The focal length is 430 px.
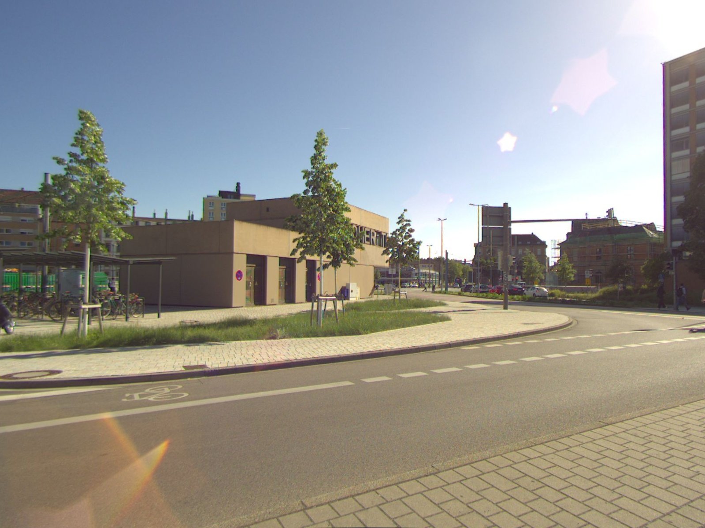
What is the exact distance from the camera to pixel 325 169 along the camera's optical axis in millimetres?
13761

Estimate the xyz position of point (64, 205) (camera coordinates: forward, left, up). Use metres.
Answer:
(11.10, 7.14, 1.40)

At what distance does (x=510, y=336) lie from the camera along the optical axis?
1110 centimetres

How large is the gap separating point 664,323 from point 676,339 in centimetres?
528

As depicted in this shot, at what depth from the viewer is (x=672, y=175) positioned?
70.5 m

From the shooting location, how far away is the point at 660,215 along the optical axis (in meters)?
71.6

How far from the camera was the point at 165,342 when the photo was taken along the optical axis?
10521mm

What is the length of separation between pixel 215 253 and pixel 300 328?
13.4 meters

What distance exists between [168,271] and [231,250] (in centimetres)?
484

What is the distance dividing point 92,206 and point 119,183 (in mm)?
883

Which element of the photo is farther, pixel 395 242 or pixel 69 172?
pixel 395 242

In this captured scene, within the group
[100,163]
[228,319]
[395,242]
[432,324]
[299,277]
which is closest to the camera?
[100,163]

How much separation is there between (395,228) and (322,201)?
1311 cm

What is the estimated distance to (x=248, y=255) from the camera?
984 inches

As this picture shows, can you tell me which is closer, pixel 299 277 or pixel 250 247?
pixel 250 247

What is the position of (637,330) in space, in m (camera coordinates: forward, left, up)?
(12.28, -8.30, -1.86)

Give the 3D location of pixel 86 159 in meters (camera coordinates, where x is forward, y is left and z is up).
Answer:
(11.69, 6.96, 2.63)

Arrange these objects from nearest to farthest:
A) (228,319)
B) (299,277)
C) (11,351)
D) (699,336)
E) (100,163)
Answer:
(11,351) < (699,336) < (100,163) < (228,319) < (299,277)

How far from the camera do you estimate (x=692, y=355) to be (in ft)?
25.9

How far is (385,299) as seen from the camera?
1060 inches

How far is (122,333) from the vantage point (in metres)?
11.5

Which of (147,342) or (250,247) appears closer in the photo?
(147,342)

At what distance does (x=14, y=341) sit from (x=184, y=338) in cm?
363
